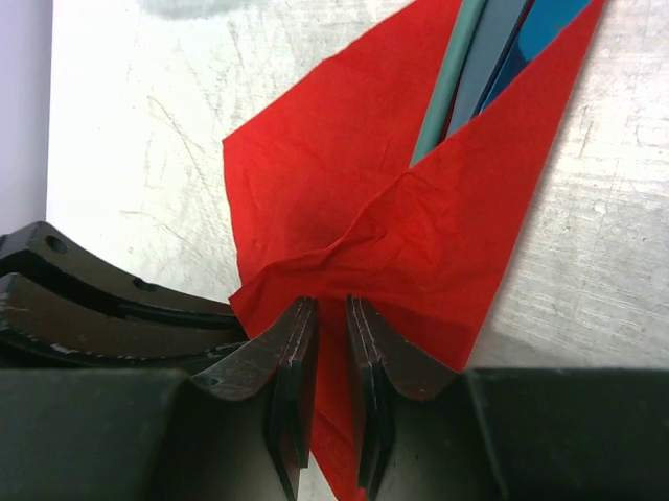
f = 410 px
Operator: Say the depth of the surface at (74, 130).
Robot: About 459 millimeters.
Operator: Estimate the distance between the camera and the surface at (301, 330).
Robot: About 107 millimeters.
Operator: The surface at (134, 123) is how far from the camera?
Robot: About 347 millimeters.
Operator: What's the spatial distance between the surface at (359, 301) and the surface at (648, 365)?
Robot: About 85 millimeters.
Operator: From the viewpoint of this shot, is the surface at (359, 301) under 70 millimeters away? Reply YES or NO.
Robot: NO.
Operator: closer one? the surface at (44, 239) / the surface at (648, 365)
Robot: The surface at (648, 365).
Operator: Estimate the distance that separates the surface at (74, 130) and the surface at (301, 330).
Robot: About 477 millimeters.
